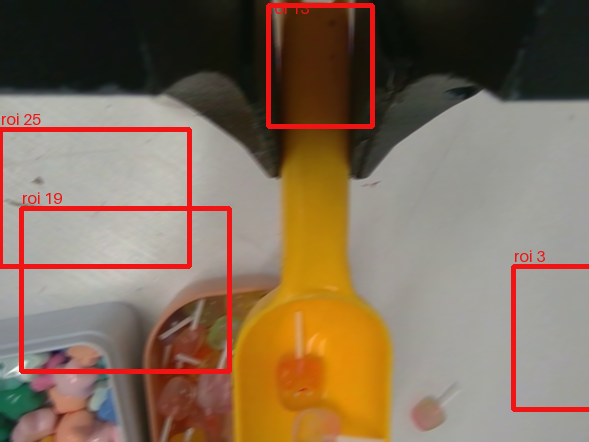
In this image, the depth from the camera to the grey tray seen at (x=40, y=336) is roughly 19 centimeters.
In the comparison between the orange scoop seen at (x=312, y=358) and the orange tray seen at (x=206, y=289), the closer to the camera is the orange scoop.
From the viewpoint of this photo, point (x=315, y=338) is 15 centimeters away.
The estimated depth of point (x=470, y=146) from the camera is 29 centimeters.
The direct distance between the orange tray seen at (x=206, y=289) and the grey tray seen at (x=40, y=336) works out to 8 centimeters.
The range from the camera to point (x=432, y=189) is 29 centimeters.
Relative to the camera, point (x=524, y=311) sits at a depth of 31 centimeters.
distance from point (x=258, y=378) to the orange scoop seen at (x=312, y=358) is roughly 2 centimeters
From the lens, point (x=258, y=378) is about 14 centimeters away.
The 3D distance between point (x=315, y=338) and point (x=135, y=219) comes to 15 centimeters.
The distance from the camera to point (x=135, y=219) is 25 centimeters.
